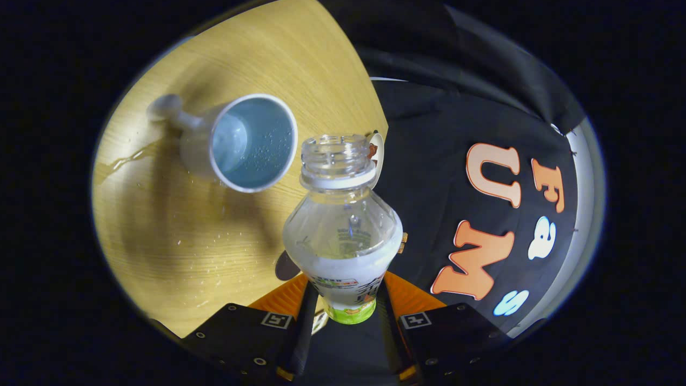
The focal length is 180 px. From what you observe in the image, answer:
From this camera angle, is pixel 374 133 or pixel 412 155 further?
pixel 412 155

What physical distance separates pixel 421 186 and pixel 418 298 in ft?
2.208

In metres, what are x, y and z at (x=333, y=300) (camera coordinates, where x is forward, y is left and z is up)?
(0.106, 0.008, -0.089)

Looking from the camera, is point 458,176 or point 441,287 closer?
point 441,287

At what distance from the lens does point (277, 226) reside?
13.31 inches

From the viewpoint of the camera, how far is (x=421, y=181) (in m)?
0.696

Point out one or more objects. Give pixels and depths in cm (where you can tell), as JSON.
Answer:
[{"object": "bottle", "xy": [344, 225], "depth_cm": 7.8}, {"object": "wooden counter", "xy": [175, 252]}, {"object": "cup", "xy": [244, 142]}]

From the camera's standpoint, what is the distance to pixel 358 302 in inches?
4.15

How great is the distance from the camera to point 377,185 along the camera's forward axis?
769 millimetres

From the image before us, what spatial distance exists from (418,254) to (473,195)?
36.1cm

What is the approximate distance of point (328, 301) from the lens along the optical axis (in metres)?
0.114

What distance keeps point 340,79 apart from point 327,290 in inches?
20.12

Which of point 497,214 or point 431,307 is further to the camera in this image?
point 497,214

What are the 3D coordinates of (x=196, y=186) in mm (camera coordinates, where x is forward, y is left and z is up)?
(183, 203, 13)

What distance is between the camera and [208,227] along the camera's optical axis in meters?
0.205

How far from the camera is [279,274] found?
352 mm

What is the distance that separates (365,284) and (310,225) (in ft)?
0.160

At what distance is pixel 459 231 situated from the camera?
1.858ft
